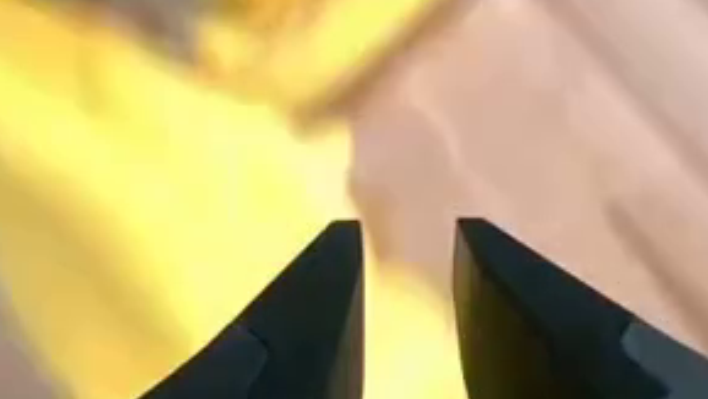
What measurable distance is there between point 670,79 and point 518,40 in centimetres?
8.1

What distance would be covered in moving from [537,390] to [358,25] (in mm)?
374

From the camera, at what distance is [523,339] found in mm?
78

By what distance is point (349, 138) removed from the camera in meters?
0.43

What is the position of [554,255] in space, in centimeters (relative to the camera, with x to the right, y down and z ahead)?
(8.8, 2.4, 35.6)

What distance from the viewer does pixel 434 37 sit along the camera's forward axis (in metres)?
0.45

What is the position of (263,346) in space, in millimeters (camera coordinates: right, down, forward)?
(-8, 13, 71)

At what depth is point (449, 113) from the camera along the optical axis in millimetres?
415

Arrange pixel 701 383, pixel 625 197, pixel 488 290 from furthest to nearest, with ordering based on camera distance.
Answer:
pixel 625 197 > pixel 488 290 > pixel 701 383

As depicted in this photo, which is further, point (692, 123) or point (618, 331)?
point (692, 123)

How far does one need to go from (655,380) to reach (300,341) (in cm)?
2.9

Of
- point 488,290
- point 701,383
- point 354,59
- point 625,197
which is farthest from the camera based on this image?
point 354,59

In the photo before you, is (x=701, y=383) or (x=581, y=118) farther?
(x=581, y=118)

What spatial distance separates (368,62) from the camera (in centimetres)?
44.3

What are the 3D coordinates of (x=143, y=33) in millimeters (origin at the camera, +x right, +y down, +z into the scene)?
(-143, -113, 528)

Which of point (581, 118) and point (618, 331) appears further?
point (581, 118)

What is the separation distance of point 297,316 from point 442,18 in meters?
0.40

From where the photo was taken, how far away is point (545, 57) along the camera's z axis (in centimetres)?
41.3

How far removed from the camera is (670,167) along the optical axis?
0.36 metres

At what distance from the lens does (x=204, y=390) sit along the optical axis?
0.06 meters

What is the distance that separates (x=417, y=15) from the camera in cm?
44.8

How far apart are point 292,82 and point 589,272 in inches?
7.09
